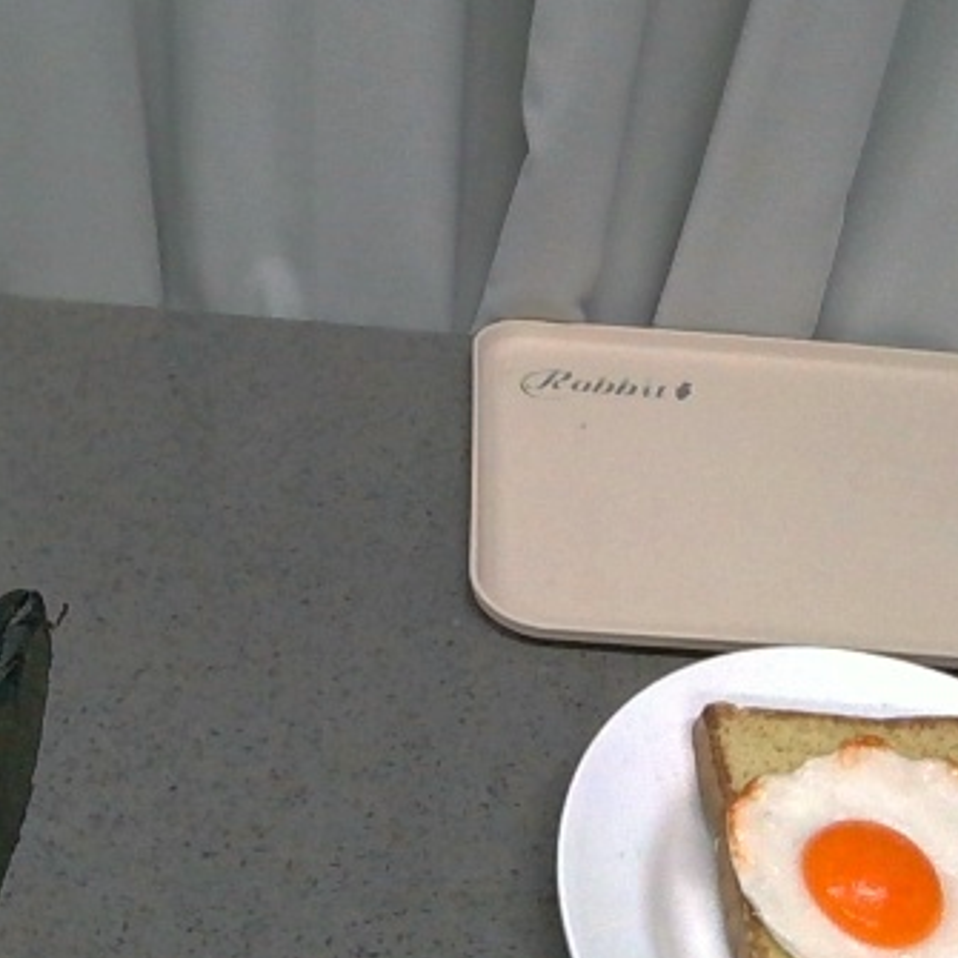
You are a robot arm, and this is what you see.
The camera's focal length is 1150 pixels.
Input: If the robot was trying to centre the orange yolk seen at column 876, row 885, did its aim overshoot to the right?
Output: no
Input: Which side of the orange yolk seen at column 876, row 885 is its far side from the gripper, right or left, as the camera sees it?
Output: right
